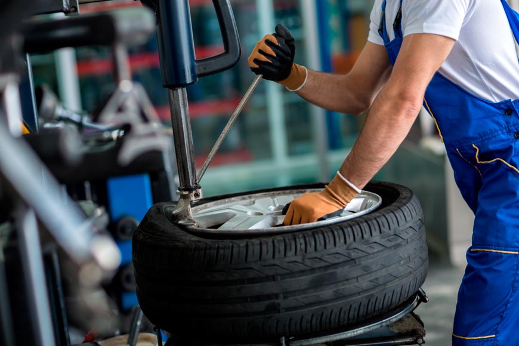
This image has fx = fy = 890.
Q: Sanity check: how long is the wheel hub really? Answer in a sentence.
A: That's around 0.46 meters.
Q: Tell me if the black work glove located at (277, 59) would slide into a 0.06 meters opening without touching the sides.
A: No.
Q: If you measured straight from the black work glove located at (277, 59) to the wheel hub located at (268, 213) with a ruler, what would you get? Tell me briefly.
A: Approximately 0.48 meters.
